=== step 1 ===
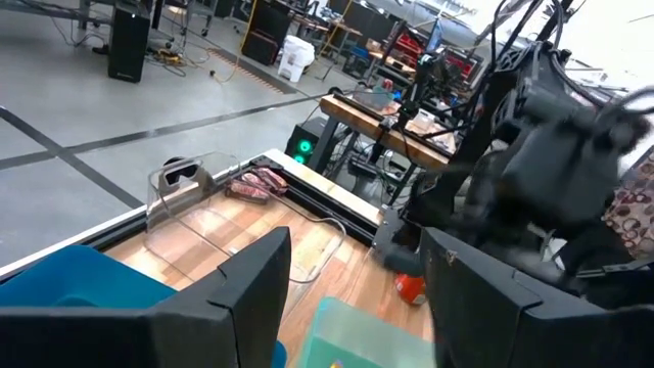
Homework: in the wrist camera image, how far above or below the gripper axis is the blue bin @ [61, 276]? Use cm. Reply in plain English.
In the end effector frame, the vertical misalignment between the approach axis and the blue bin @ [61, 276] is 14.7 cm down.
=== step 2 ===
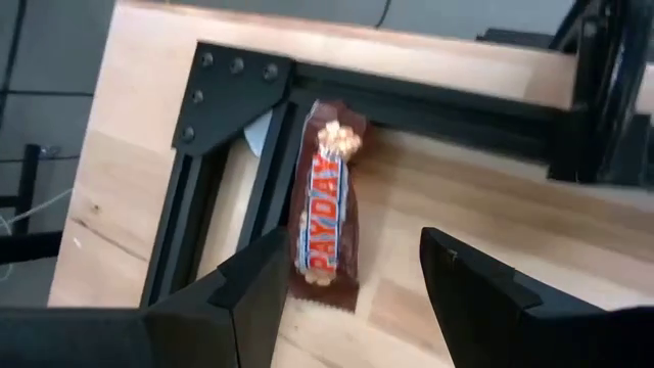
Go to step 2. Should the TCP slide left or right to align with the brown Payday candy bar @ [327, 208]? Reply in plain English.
Relative to the gripper, the brown Payday candy bar @ [327, 208] is on the left.
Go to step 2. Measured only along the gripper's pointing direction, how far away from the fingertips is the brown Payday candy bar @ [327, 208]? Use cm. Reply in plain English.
For the fingertips to be even with the brown Payday candy bar @ [327, 208], the arm must advance 3.1 cm.
